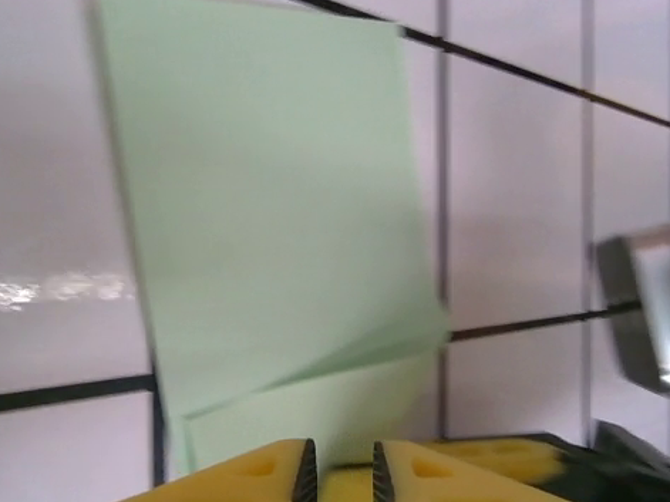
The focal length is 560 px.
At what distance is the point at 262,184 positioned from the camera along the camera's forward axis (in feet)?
0.484

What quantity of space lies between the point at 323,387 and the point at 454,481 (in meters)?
0.089

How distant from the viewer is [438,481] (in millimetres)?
74

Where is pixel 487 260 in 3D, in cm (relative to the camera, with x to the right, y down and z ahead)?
(5.6, 0.4, 20.8)

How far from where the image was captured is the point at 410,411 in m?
0.183

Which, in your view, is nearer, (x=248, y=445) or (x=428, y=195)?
(x=248, y=445)

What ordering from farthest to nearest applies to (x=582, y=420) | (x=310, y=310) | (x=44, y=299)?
(x=582, y=420)
(x=310, y=310)
(x=44, y=299)

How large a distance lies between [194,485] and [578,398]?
0.221 meters

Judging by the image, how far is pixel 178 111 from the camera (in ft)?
0.437

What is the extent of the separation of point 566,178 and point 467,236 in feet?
0.242

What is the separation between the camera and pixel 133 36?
127mm

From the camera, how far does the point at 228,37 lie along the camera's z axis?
0.464 ft

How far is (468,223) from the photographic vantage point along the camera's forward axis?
20.1cm

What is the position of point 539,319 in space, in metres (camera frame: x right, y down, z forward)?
(0.084, 0.028, 0.230)

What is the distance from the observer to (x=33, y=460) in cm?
11.3

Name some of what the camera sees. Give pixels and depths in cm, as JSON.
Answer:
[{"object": "paper", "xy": [285, 231], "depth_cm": 15.2}]

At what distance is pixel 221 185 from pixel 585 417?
0.675 ft

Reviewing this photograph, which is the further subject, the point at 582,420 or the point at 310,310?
the point at 582,420
